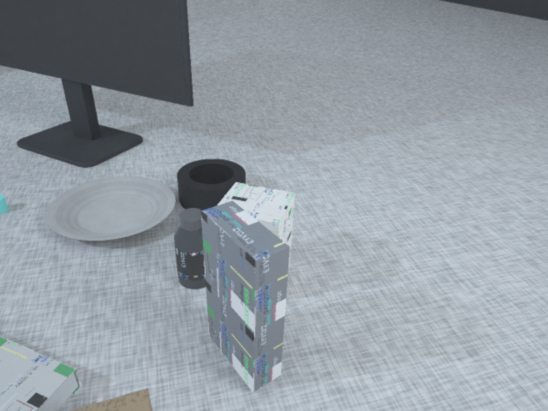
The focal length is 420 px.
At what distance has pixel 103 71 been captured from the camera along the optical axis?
2.540 ft

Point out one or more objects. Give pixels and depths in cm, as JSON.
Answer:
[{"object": "monitor", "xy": [98, 56], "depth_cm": 76.3}, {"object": "plate", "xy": [110, 208], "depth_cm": 68.2}, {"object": "box", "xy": [245, 291], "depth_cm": 35.8}]

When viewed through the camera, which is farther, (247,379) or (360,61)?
(360,61)

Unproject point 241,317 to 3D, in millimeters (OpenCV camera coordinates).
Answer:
(-30, 102, 382)

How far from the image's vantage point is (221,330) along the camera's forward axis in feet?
1.427

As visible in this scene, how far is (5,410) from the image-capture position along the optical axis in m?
0.362

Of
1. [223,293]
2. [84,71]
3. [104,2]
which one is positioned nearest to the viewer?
[223,293]

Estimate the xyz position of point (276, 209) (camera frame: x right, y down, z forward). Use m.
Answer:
(0.002, 0.004, 0.481)

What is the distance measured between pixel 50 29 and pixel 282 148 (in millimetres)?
505

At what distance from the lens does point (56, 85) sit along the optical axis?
4.134 feet

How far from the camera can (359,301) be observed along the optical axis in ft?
1.730

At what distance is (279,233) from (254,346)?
135 mm

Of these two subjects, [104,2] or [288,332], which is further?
[104,2]

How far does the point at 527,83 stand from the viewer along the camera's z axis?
1.488 m

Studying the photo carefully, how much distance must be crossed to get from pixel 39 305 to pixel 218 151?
490 millimetres

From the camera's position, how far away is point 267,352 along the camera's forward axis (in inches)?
15.59

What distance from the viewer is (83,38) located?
75.9 cm

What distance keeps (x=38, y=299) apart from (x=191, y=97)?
1.284ft
